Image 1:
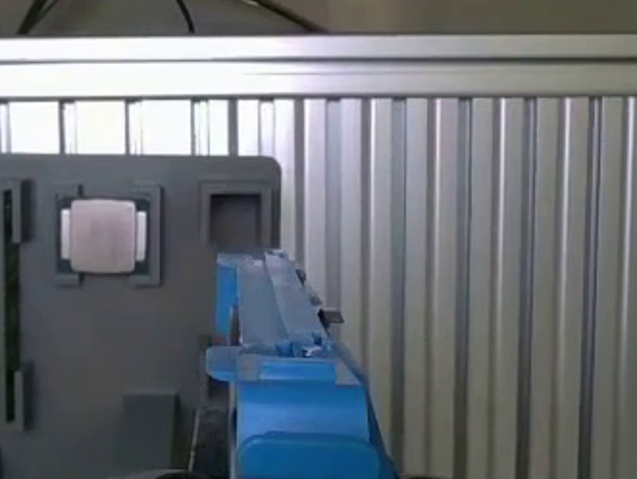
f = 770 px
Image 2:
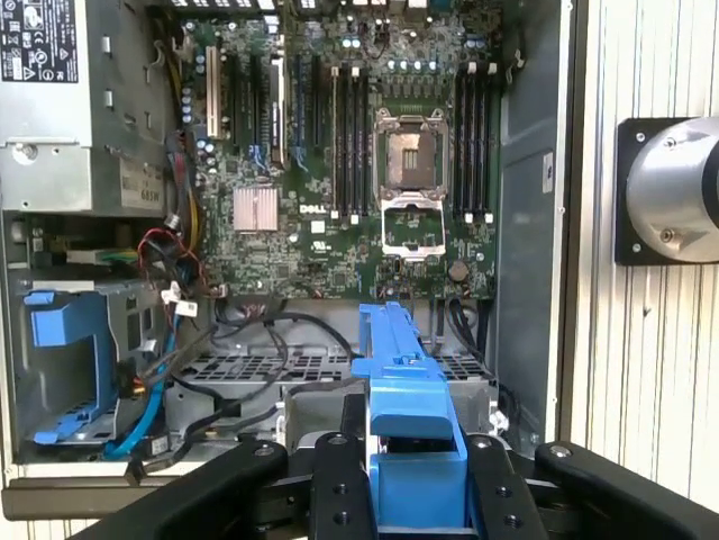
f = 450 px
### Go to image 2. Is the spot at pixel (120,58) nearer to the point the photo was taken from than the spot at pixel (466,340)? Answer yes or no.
yes

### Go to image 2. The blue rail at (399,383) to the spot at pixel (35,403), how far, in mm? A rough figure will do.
Best guess: 357mm.

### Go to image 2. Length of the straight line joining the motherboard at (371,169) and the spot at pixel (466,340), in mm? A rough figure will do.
Roughly 217mm.

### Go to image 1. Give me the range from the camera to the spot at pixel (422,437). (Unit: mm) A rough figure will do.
The spot at pixel (422,437) sits about 491mm away.

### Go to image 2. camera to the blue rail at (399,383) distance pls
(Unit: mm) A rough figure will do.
I'd say 116mm.

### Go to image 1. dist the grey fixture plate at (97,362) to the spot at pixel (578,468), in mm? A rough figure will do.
About 307mm apart.

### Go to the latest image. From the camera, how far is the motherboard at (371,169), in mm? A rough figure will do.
Depth: 463mm.

